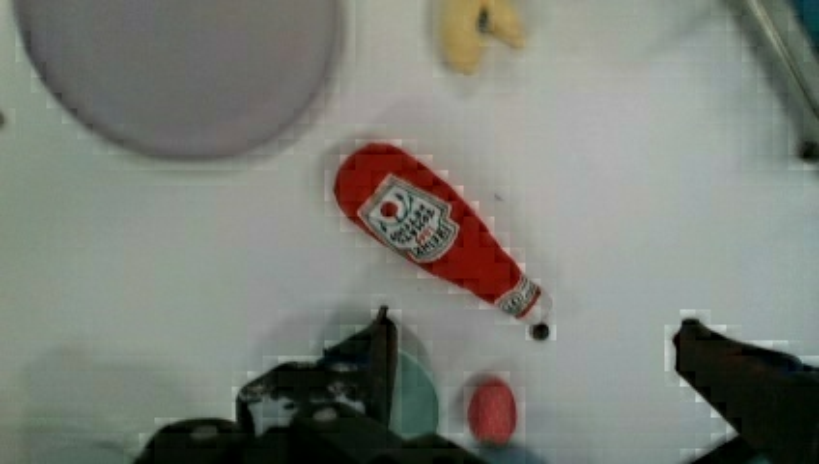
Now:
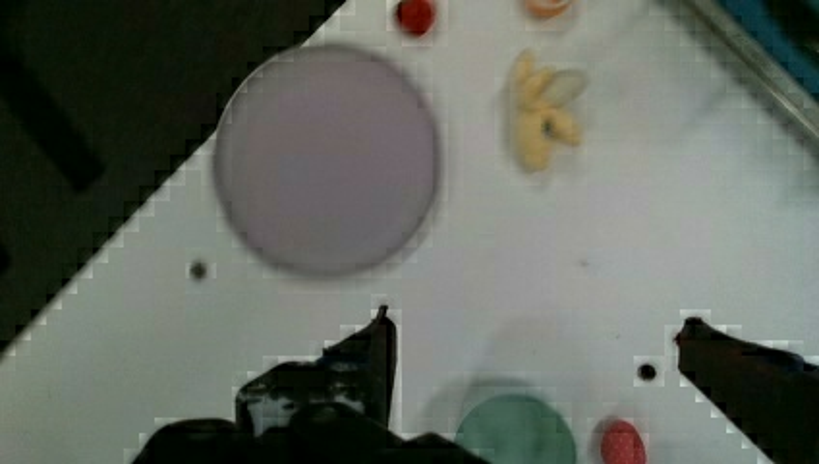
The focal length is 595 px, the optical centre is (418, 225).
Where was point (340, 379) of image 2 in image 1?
on the gripper
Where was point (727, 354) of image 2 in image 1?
on the gripper
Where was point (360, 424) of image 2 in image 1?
on the gripper
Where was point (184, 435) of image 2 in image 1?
on the gripper
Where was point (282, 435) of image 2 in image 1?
on the gripper
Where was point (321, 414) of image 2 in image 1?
on the gripper
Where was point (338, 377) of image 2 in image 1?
on the gripper
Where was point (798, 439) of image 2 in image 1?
on the gripper
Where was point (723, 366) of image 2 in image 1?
on the gripper
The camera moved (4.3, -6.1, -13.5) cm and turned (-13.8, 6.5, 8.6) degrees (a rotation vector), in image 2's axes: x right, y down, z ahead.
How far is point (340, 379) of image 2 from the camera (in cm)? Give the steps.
In image 1: it moves with the camera, so can't triangulate
Estimated depth: about 11.6 cm
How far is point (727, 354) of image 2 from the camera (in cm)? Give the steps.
In image 1: it moves with the camera, so can't triangulate
Estimated depth: about 14.4 cm
